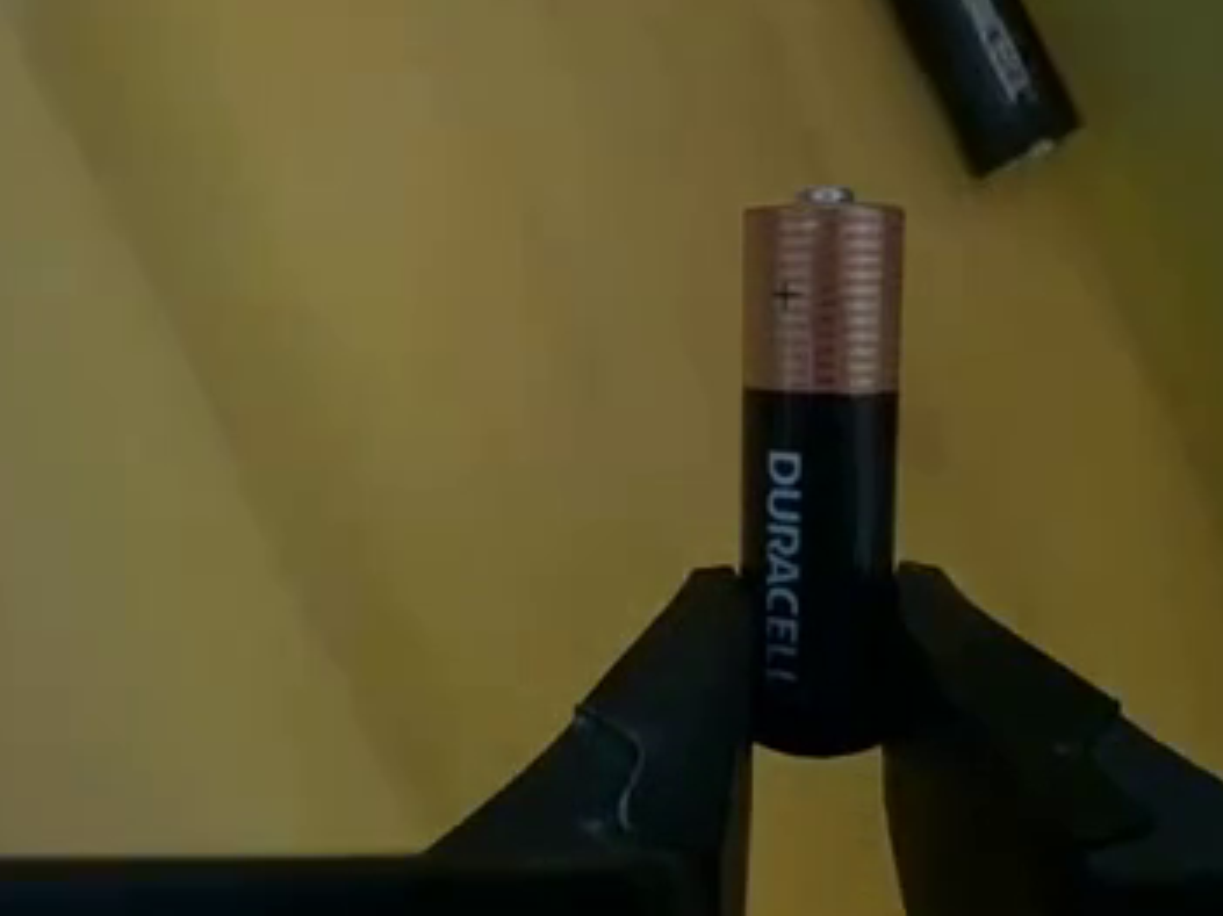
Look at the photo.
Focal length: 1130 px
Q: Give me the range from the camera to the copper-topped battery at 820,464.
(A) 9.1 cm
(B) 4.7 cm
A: (A) 9.1 cm
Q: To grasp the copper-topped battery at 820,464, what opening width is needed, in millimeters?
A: 12 mm
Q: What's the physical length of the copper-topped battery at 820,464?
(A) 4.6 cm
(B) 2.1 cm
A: (A) 4.6 cm
